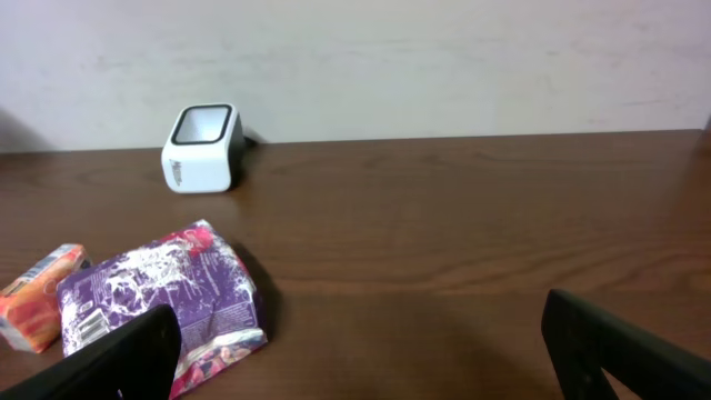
[request] If the purple packet at (183, 272) were knocked straight sideways toward the closer of the photo's left and right edges, which edge would it head for, left or right?
[reply] left
[request] Suppose we store range-from-camera for the purple packet at (183, 272) and the white barcode scanner at (203, 149). Which gets the minimum of the two ranges, the white barcode scanner at (203, 149) or the purple packet at (183, 272)?
[reply] the purple packet
[request] If this photo were rotated a quarter turn anticlockwise, which part would the purple packet at (183, 272) end up in, top or bottom?
[reply] bottom
[request] After applying np.flipud to the image, which would appear lower, the purple packet at (183, 272) or the white barcode scanner at (203, 149)?
[reply] the white barcode scanner
